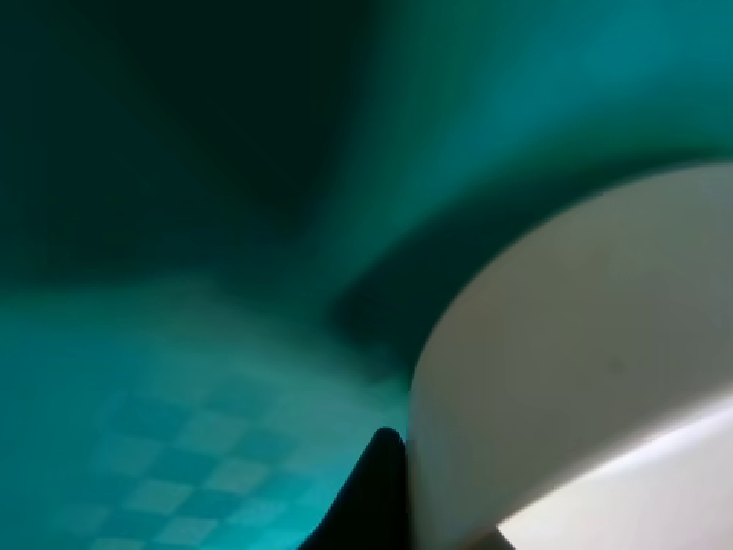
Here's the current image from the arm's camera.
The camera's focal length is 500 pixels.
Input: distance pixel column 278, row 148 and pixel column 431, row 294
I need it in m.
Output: 0.037 m
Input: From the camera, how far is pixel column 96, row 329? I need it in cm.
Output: 8.4 cm
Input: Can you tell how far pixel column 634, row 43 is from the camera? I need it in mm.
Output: 65 mm
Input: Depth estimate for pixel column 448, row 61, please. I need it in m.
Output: 0.064 m
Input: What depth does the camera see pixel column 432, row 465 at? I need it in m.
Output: 0.074 m
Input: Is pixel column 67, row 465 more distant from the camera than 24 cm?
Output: no
